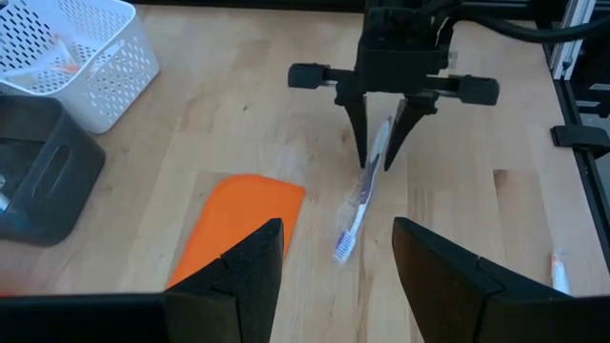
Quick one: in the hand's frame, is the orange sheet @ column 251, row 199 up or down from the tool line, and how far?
down by 8.3 cm
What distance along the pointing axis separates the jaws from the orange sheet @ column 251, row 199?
about 20.7 cm
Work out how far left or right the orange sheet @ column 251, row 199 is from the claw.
left by 7.1 cm
